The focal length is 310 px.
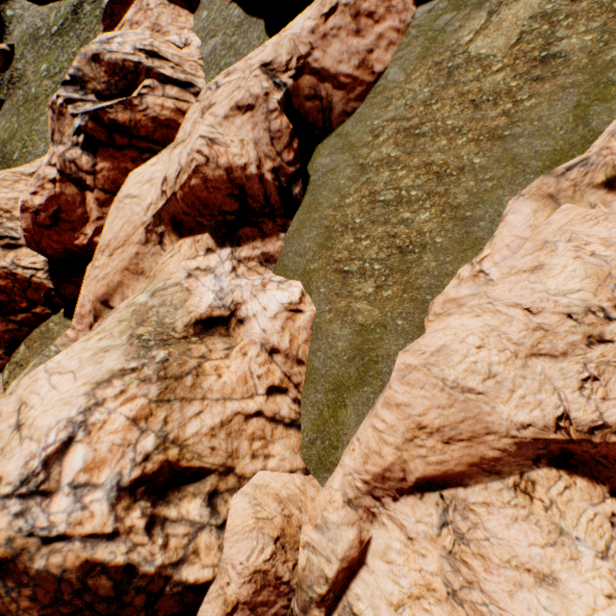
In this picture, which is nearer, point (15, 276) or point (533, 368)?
point (533, 368)

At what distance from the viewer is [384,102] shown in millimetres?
13188

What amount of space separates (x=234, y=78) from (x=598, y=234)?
606 inches

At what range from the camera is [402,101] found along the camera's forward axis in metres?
12.7

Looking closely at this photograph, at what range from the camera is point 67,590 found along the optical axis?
7.05 m

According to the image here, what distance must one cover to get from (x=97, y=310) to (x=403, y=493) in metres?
17.7

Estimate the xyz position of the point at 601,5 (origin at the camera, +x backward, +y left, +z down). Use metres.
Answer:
(-9.70, -9.23, -9.53)

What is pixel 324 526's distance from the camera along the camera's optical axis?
7.42 meters

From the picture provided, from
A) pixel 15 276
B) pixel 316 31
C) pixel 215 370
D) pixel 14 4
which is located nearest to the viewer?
pixel 215 370

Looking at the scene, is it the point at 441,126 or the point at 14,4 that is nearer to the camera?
the point at 441,126

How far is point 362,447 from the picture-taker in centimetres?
773

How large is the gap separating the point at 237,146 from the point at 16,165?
39.2 m

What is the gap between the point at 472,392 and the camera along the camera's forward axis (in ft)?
21.3

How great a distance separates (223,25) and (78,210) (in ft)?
57.0

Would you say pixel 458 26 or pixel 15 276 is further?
pixel 15 276

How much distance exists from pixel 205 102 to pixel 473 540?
19.1 m

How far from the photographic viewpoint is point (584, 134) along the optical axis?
29.3 ft

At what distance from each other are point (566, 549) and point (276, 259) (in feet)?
37.4

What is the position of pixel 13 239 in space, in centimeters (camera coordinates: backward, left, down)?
(-2247, 2145, -502)

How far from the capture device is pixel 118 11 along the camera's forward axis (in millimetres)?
30438

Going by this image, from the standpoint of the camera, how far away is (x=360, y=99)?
45.4 ft

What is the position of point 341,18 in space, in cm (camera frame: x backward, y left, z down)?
(-1352, -146, -1269)

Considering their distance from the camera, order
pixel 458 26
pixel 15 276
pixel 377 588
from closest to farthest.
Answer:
pixel 377 588, pixel 458 26, pixel 15 276
